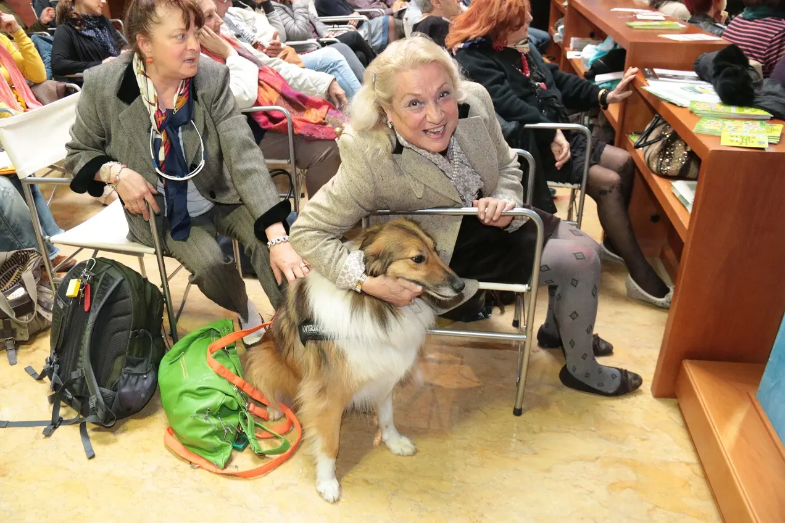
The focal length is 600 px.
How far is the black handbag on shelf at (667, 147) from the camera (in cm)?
232.8
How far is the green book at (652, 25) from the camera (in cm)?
306.2
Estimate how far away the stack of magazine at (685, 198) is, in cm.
218.8
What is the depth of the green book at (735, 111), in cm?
203.5
